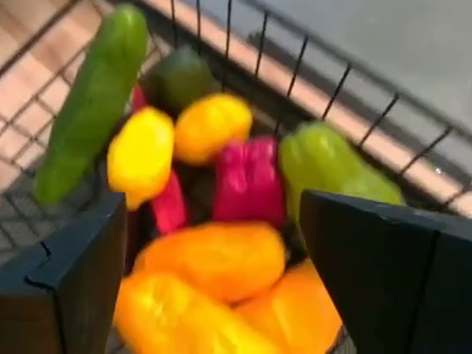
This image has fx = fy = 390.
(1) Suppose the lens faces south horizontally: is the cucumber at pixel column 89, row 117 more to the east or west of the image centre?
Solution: east
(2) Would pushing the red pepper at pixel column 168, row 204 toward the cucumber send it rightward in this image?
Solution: no
